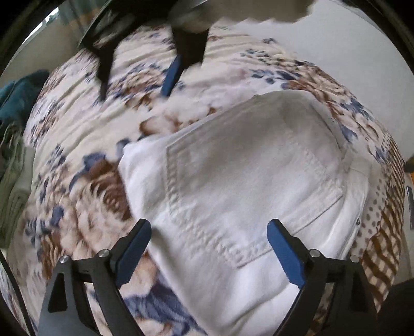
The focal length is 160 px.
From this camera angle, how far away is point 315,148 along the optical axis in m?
0.138

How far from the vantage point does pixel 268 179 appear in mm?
132

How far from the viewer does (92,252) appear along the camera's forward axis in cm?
16.2

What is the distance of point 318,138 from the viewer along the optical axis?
141 mm

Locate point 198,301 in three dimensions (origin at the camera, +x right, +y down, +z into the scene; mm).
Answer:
(-6, 104, 103)

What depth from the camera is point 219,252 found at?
0.379 ft

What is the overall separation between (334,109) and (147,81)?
0.399 meters

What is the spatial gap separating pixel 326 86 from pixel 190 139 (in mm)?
402

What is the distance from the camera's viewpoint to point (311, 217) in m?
0.117

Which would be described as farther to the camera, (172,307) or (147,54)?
(147,54)

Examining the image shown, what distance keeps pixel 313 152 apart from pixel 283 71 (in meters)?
0.273

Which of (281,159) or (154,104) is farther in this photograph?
(154,104)

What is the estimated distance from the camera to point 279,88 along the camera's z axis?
248 mm

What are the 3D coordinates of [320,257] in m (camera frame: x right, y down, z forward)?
(0.063, 0.044, 0.063)

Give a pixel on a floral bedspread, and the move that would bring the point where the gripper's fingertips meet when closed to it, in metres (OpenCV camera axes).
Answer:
(78, 145), offset (-0.245, -0.095, 0.101)

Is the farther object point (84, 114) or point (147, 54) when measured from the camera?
point (147, 54)

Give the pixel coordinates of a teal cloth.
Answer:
(18, 96)

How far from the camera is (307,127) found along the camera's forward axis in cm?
14.5

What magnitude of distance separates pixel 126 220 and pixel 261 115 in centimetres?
20.1
